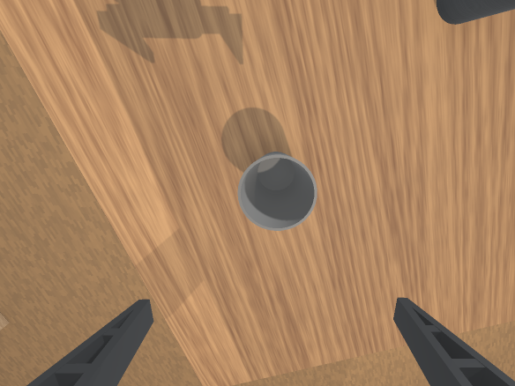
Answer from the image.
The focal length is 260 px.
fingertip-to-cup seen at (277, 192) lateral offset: 0.1 inches to the right
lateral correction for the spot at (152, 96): left
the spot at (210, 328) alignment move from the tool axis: 4.7 inches to the left, 11.4 inches down
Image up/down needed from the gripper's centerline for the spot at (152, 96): up
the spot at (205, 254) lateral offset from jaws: 4.4 inches to the left
